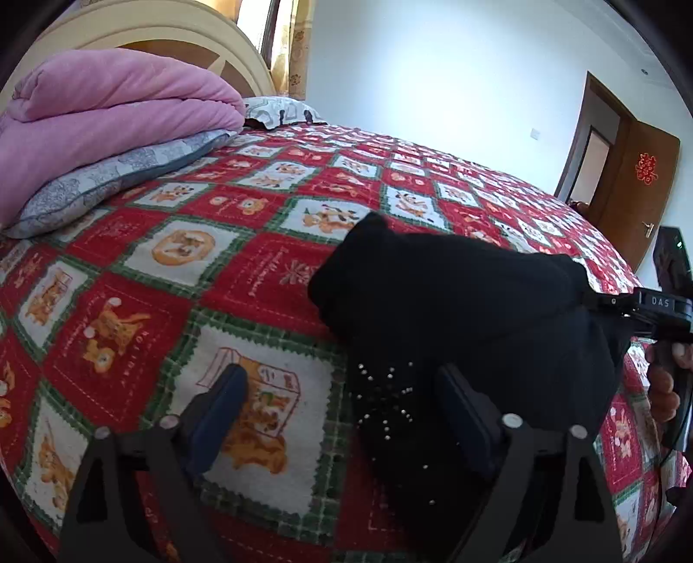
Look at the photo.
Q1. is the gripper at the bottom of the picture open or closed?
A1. it's open, with a wide gap between its two fingers.

Q2. Depth check: which is nearer the camera, the spot at (448, 147) or the spot at (149, 377)? Tell me briefly.
A2. The spot at (149, 377) is nearer the lens.

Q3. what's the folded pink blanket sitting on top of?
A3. a grey patterned pillow

Q4. Is the spot located at (455, 312) more than 7 centimetres from where the picture was taken? Reply YES or NO.
A4. YES

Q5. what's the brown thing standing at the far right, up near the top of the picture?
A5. an open door

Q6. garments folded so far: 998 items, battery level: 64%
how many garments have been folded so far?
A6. 998 items

